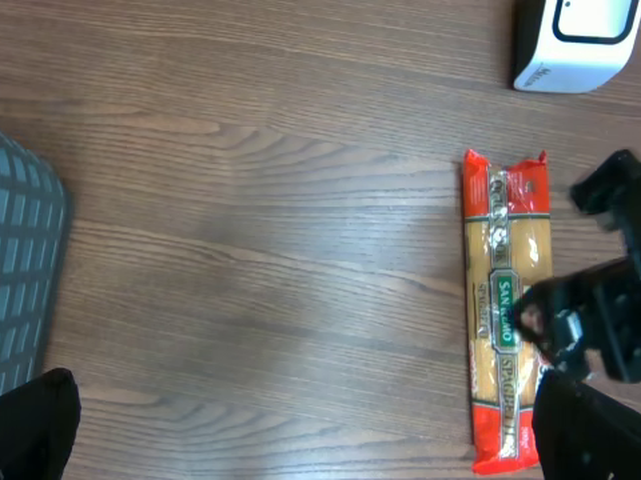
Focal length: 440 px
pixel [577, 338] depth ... 11 inches.
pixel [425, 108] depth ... 18 inches.
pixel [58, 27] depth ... 17 inches.
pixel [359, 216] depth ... 18 inches.
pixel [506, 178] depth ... 18 inches.
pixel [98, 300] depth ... 17 inches.
